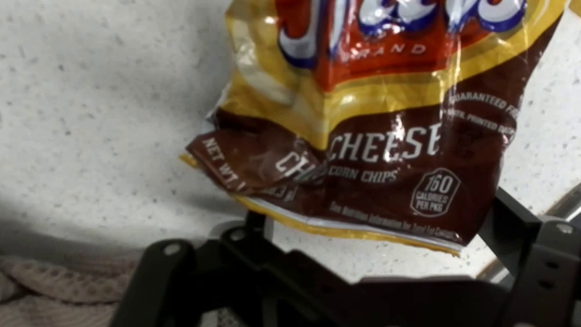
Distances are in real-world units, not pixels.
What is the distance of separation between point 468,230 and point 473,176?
0.80 inches

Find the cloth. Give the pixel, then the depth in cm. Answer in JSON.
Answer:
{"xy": [48, 294], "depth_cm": 14.9}

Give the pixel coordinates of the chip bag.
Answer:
[381, 112]

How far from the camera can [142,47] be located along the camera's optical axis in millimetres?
132

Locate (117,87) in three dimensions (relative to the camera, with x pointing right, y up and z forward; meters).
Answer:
(-0.063, 0.028, 0.139)

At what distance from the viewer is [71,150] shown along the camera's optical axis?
0.492 feet

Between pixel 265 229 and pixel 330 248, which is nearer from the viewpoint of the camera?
pixel 265 229

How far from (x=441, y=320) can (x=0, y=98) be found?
0.161m

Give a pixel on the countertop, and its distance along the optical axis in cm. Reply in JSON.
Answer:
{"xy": [99, 87], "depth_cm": 13.9}

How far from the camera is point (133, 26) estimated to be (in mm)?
129

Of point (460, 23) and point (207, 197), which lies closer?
point (460, 23)

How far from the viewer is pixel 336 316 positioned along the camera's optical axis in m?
0.076

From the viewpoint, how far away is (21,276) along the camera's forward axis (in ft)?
0.480

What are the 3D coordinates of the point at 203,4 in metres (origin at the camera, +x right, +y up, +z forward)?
(-0.029, 0.054, 0.126)

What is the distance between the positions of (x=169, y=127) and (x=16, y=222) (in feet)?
0.272

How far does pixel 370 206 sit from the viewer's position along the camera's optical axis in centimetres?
12.0

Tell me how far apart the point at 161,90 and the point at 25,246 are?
3.95 inches

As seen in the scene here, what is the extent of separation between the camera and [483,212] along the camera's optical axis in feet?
0.418

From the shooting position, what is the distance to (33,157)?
15.1cm

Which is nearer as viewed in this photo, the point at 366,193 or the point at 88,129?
the point at 366,193
